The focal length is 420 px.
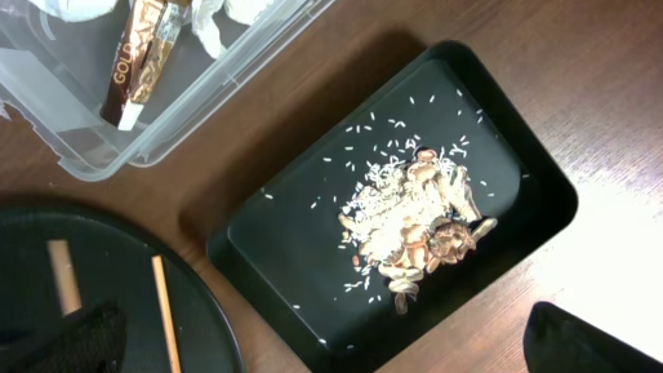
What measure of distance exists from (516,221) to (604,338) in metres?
0.330

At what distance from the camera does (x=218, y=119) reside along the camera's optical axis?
1.208 feet

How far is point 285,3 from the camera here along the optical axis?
27.4cm

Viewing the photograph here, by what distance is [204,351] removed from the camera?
0.406 m

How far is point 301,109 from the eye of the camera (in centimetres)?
36.8

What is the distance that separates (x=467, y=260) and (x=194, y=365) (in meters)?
0.279

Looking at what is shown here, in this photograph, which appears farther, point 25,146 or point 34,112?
point 25,146

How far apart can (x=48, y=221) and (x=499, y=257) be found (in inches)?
16.14

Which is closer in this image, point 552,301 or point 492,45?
point 492,45

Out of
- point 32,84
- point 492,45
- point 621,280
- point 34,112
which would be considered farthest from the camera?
point 621,280

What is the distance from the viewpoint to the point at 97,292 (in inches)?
15.46

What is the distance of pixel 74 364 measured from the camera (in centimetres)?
7.7

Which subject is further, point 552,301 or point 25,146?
point 552,301

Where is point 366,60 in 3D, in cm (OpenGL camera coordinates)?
(3.1, 11.0, -36.2)

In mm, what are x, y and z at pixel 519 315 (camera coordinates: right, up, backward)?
(179, -123, -408)

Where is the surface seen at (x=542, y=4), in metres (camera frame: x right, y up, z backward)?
(0.182, 0.157, -0.356)

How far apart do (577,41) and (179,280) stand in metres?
0.416

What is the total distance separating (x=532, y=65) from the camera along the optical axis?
1.198 ft

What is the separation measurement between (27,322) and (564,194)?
505 mm

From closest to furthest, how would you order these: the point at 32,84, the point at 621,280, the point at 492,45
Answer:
the point at 32,84, the point at 492,45, the point at 621,280

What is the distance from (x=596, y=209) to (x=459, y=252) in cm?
13.7

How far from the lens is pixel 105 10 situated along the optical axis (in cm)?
32.8

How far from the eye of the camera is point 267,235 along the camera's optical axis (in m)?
0.388
